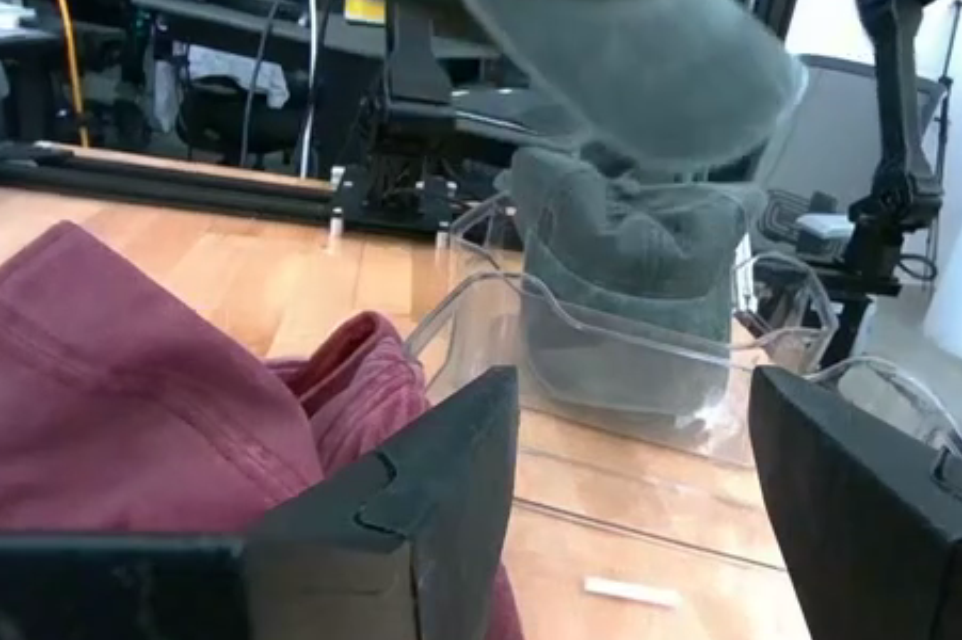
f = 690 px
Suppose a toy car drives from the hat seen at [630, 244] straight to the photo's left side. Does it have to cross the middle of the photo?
yes

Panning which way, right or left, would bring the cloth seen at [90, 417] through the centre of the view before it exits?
left

